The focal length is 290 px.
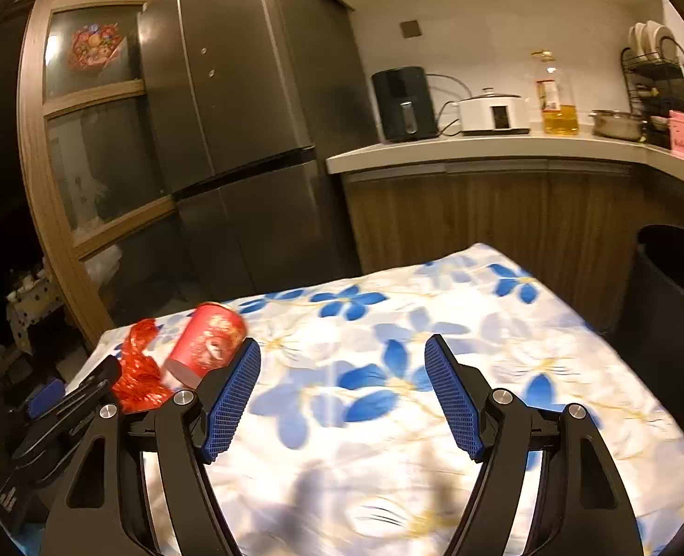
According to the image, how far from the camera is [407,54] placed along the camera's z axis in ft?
3.121

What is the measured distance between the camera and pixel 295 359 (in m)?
0.277

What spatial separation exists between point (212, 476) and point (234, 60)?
0.928m

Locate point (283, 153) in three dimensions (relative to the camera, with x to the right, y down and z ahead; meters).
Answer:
(-0.163, -0.343, 0.713)

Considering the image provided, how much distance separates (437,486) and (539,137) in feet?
2.522

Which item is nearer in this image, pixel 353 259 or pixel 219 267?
pixel 353 259

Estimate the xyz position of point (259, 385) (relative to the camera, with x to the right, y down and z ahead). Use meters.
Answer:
(-0.079, 0.104, 0.251)

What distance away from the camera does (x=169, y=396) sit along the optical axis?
219 millimetres

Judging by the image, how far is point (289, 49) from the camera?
0.598m

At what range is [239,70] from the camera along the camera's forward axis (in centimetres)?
61.7

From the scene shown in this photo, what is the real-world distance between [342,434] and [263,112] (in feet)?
2.556

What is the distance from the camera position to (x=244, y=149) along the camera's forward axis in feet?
2.470

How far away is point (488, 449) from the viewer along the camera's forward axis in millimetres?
59

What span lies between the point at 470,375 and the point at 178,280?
1.390 m

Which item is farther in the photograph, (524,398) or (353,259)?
(353,259)

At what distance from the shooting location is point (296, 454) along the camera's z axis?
0.177 meters

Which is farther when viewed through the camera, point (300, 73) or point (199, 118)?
point (199, 118)
